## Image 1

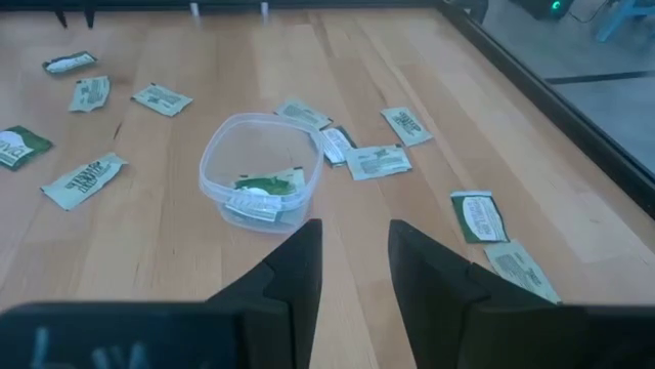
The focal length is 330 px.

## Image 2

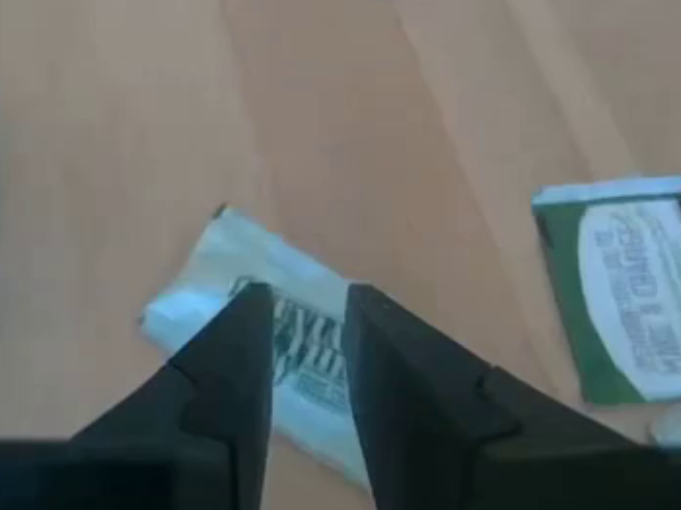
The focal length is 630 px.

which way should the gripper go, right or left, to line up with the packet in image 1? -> left
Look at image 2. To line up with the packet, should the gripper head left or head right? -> right
